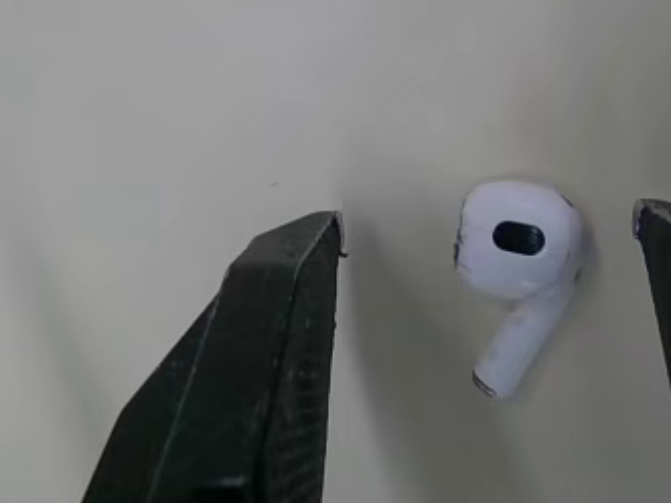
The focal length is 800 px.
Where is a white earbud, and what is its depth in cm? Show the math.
Position in the image: (519, 242)
Edge pixels: (465, 281), (570, 302)
Size in pixels = sqrt((570 - 465)^2 + (302 - 281)^2) = 107 px
True size ≈ 1.4 cm
Depth = focal length * true size / size in pixels = 800 * 1.4 / 107 = 10.5 cm
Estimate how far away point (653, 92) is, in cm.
10.1
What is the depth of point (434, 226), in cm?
10.7
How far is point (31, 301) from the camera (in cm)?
11.4
